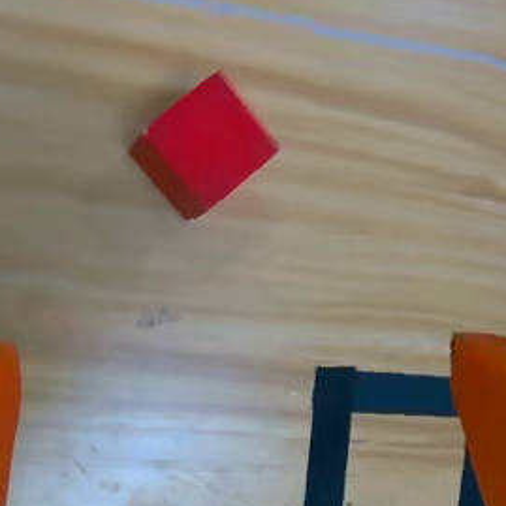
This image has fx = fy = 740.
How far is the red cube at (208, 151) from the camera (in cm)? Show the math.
True size ≈ 4.0 cm
Edge pixels: (172, 108), (238, 187)
Size in the image = √((238 - 172)² + (187 - 108)²) = 103 px
Depth = focal length × true size / size in the image = 740 × 4.0 / 103 = 28.7 cm
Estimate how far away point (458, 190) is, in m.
0.357
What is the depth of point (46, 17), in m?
0.310
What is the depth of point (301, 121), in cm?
33.7
